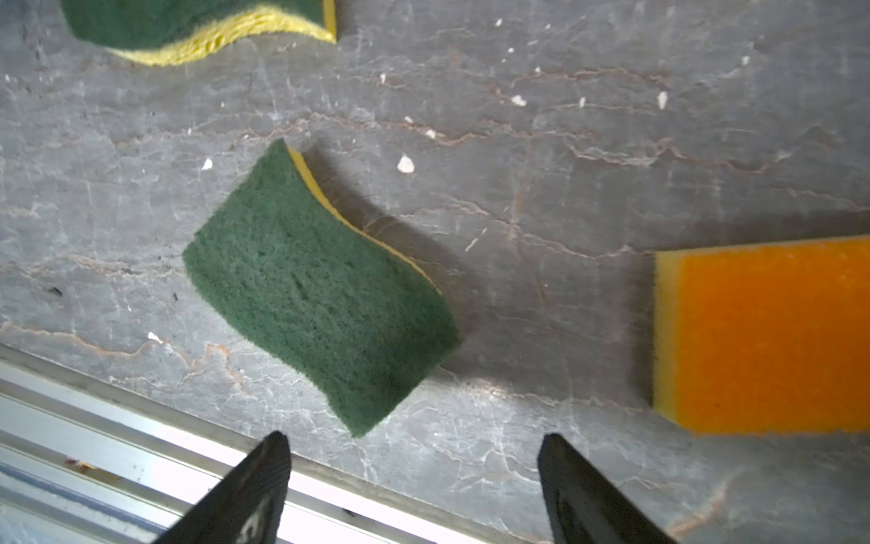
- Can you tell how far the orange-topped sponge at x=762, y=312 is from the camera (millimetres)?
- About 117 millimetres
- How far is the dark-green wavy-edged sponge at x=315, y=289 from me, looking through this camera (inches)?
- About 5 inches
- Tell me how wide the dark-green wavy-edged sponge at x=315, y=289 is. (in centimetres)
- About 7 centimetres
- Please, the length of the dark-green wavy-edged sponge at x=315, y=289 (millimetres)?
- About 109 millimetres
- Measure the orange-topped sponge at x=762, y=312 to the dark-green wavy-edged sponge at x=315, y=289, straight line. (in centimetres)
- About 18 centimetres
